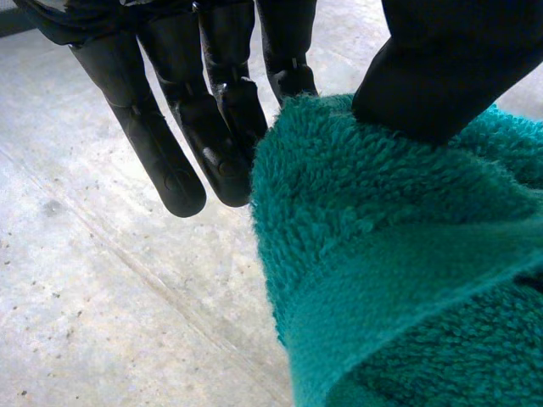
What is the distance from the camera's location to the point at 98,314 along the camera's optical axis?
2.131 ft

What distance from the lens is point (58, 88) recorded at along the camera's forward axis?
1024 millimetres

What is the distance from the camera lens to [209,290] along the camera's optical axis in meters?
0.71

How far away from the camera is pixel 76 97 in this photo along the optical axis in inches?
39.85

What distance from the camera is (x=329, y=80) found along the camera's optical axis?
122.2 cm

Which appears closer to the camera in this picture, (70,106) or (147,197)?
(147,197)

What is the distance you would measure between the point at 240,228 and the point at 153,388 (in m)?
0.38

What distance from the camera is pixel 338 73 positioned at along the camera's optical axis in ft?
4.13

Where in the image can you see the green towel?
(399, 281)

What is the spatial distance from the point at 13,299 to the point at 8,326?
5.3 cm

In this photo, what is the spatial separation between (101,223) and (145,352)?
1.045ft

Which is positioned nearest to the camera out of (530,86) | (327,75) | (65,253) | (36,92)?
(65,253)

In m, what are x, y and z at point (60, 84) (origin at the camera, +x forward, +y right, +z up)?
(1.036, -0.664, 0.384)

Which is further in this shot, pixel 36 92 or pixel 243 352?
pixel 36 92

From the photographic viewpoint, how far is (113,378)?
1.935 ft

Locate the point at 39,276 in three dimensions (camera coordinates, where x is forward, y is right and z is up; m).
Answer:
(0.675, -0.476, -0.145)

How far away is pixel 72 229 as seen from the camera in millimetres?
749

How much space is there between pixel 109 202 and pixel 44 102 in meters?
0.45
